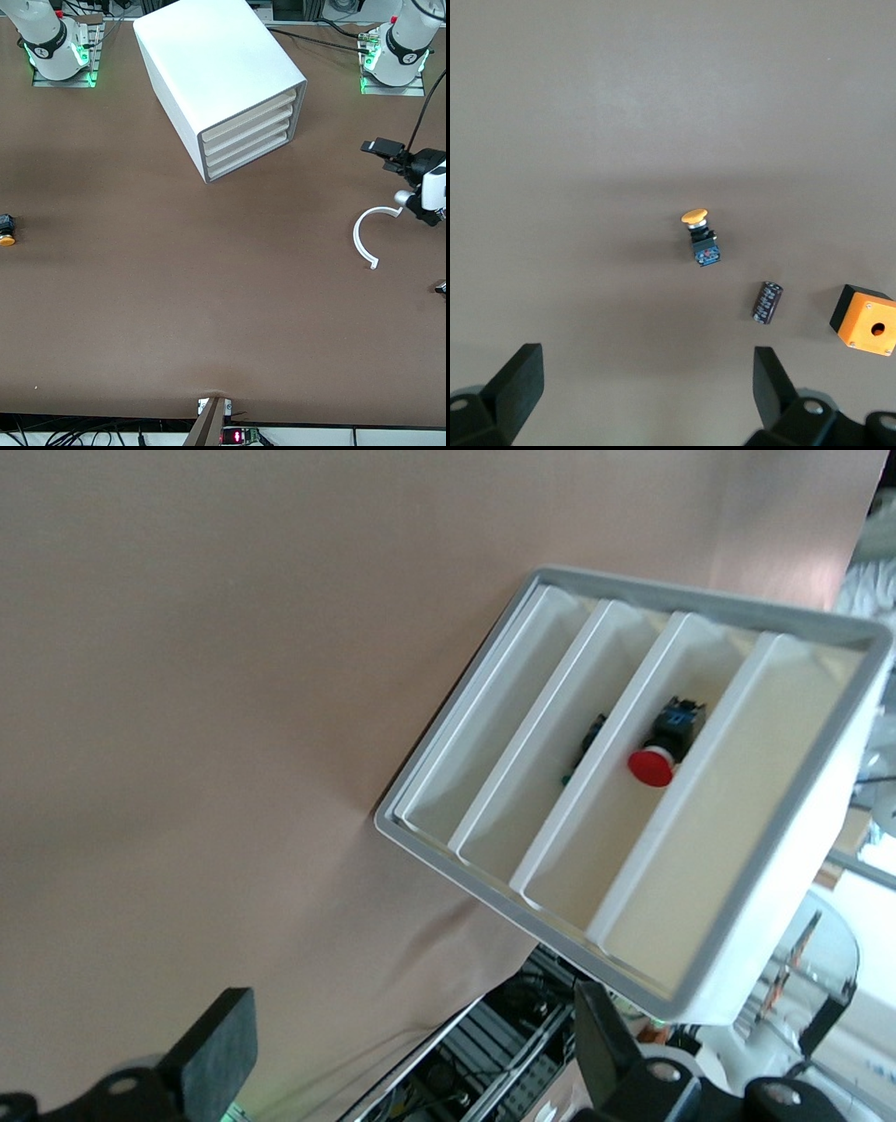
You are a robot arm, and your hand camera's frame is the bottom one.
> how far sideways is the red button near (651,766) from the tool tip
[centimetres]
17.2 centimetres to the right
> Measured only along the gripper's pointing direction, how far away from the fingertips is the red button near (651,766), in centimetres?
28.2 centimetres
